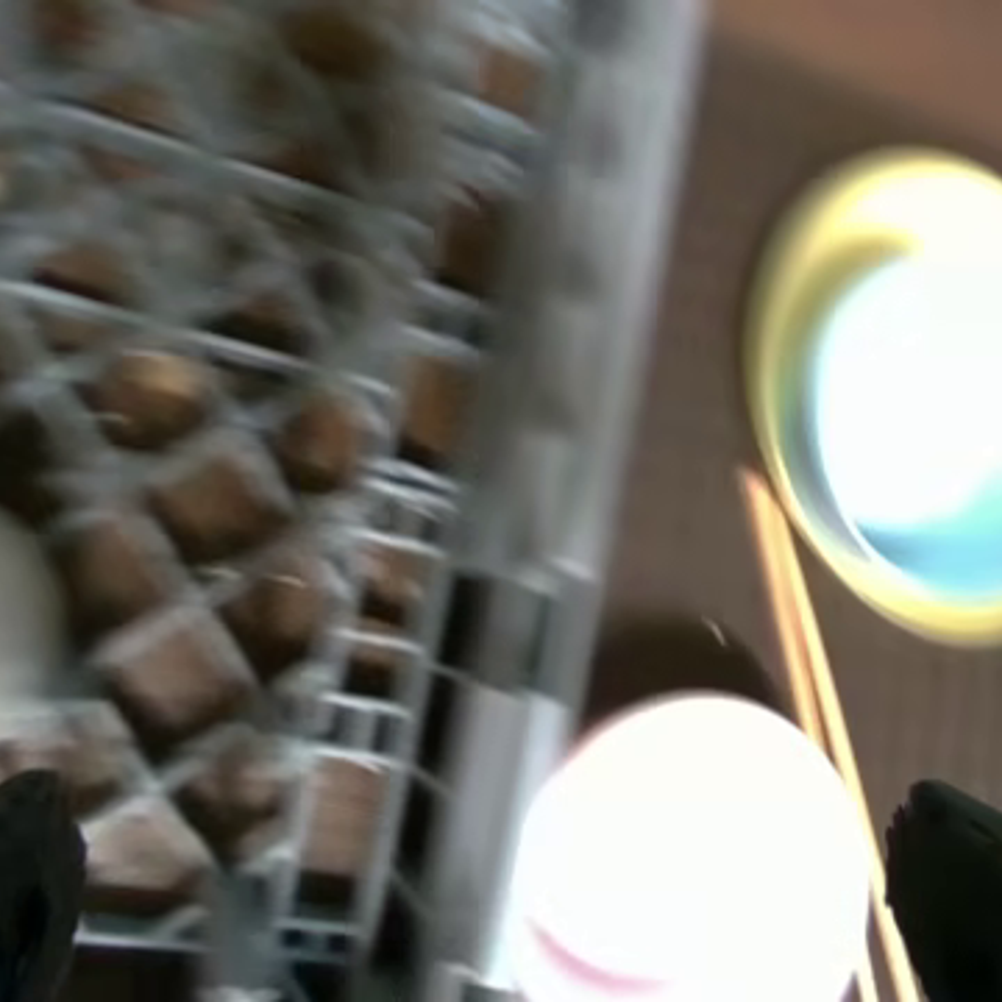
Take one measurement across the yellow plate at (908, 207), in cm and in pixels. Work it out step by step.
True size ≈ 19.6 cm
Opposite edges: (940, 154), (940, 638)
Apparent size = 638 − 154 = 484 px
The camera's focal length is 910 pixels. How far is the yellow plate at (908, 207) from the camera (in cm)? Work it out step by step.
Depth = focal length × true size ÷ apparent size = 910 × 19.6 ÷ 484 = 36.9 cm
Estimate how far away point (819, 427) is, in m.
0.343
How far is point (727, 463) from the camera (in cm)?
34.1
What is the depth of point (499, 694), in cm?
23.5
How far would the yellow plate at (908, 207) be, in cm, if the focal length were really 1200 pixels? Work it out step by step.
Depth = focal length × true size ÷ apparent size = 1200 × 19.6 ÷ 484 = 48.6 cm
